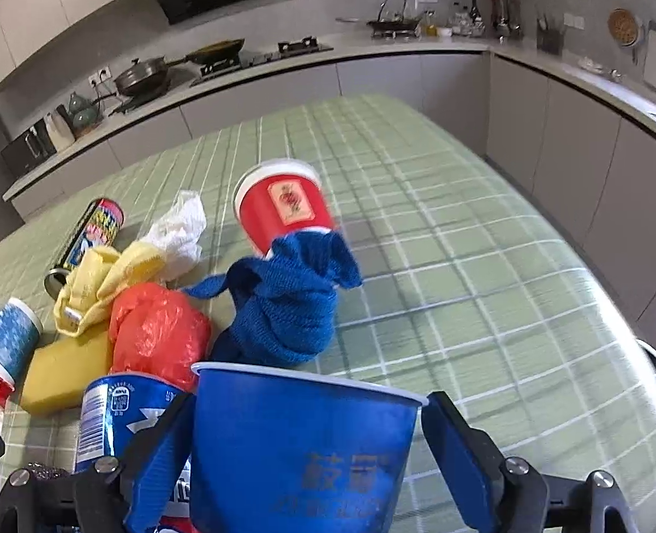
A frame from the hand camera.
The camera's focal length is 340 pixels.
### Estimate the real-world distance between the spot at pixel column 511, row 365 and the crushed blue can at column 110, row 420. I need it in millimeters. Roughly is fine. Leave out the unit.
207

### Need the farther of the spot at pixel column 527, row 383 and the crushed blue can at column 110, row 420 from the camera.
spot at pixel column 527, row 383

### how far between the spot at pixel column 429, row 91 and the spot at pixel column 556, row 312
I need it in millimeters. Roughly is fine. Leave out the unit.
1717

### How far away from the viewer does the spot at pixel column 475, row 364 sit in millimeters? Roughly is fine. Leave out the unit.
170

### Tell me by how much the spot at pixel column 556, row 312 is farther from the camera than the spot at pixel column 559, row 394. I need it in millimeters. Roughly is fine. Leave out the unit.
38

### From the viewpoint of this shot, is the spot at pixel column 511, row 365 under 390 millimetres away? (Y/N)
Y.

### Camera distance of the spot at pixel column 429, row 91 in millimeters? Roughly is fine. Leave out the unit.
1549

